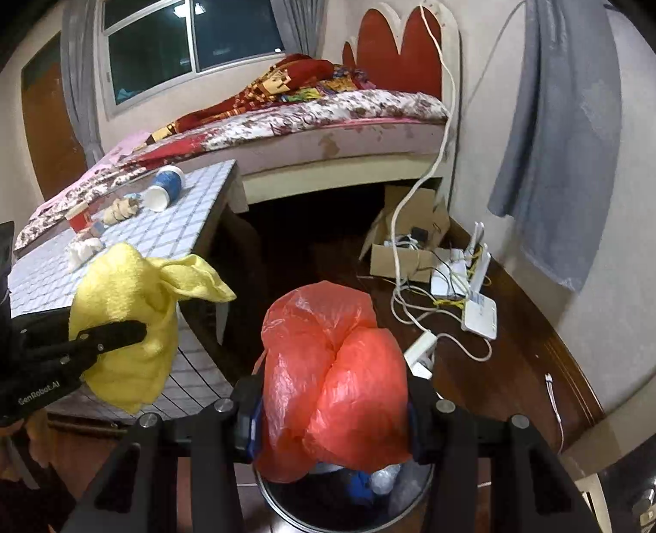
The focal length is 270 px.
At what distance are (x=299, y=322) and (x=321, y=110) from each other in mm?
774

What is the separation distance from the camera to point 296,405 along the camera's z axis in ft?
0.247

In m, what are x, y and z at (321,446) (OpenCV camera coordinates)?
(-0.002, 0.056, 0.069)

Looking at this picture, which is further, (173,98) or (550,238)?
(173,98)

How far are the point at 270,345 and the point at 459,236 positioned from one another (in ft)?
3.323

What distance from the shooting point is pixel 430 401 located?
7.5 cm

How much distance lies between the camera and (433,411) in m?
0.071

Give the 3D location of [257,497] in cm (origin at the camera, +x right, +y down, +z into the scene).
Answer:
(-15.1, 47.3, 37.6)

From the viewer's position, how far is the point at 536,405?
1.453 feet

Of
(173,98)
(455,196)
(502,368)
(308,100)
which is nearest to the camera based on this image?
(502,368)

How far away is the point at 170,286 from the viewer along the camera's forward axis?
0.149 metres

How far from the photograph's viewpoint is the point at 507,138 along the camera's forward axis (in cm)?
57.3

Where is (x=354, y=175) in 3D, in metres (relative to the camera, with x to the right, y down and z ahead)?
(0.084, -0.295, 0.821)

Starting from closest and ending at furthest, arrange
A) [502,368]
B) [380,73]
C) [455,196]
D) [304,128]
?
[502,368]
[304,128]
[455,196]
[380,73]

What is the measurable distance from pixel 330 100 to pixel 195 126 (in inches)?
38.48

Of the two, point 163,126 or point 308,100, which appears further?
point 163,126

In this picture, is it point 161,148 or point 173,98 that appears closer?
point 161,148

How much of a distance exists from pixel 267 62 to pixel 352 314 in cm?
229.4

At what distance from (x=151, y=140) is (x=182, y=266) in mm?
1600

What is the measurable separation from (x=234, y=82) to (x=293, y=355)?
7.488 ft

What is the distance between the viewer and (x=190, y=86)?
1554 mm

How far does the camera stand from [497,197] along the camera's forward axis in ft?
1.631

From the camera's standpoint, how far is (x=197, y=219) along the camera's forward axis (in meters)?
0.349
